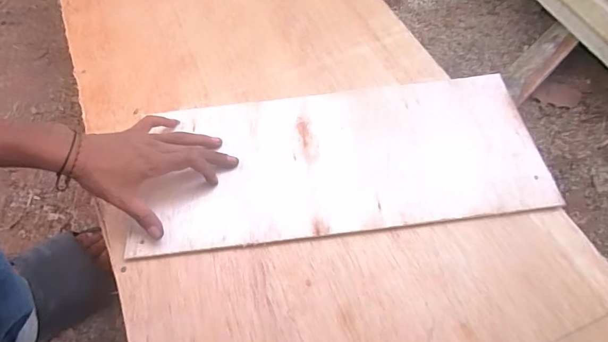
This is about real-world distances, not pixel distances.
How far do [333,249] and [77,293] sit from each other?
13.42 inches

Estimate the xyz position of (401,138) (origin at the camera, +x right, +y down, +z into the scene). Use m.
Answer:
(0.126, -0.042, 0.508)

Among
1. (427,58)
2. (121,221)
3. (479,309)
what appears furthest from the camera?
(427,58)

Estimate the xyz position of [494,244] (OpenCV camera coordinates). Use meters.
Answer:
(0.215, 0.083, 0.443)

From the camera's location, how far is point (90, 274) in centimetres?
52.5

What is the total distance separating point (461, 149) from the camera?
49.6 cm

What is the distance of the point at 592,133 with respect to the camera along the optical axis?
633 mm

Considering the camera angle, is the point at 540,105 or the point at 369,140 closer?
the point at 369,140

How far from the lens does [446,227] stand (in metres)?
0.46

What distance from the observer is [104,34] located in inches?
25.34

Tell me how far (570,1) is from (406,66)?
0.34m

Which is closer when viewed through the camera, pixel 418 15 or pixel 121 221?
pixel 121 221

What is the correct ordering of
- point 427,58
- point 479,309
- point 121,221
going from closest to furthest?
point 479,309
point 121,221
point 427,58

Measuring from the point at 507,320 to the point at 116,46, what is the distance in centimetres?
66.1

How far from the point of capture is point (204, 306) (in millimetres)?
424

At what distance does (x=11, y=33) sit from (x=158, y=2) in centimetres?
37.6

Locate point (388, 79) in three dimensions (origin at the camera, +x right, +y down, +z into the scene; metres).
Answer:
(0.123, -0.133, 0.571)

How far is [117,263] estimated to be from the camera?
0.45 m

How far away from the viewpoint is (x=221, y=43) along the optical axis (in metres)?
0.62

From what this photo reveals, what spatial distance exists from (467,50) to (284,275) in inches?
22.13

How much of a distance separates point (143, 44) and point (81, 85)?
115 mm

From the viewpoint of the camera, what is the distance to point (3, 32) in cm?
80.8
